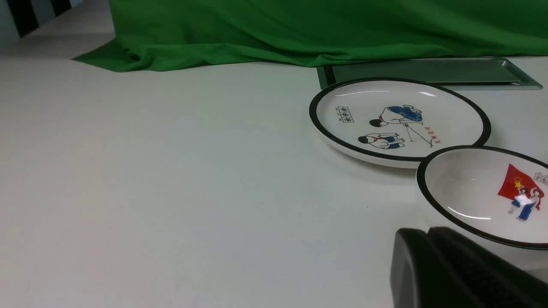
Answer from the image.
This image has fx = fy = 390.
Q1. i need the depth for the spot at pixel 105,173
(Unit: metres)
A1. 0.396 m

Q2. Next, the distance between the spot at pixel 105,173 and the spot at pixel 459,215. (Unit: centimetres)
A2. 33.4 cm

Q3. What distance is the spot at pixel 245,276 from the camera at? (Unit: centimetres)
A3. 28.8 cm

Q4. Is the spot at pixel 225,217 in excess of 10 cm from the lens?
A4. yes

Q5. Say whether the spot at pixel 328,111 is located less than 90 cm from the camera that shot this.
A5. yes

